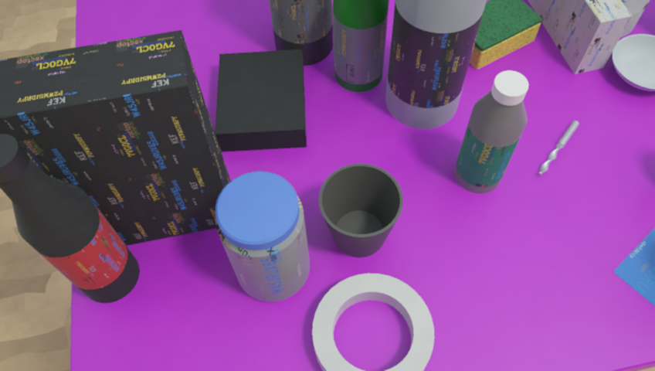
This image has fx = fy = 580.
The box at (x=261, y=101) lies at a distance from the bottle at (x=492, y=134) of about 26.5 centimetres.
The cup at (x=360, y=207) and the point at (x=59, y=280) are 104.1 centimetres apart.
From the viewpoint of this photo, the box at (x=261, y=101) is 66.8 centimetres away.
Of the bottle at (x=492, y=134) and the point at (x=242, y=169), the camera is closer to the bottle at (x=492, y=134).
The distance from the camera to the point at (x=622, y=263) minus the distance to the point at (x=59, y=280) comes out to -79.3 centimetres.
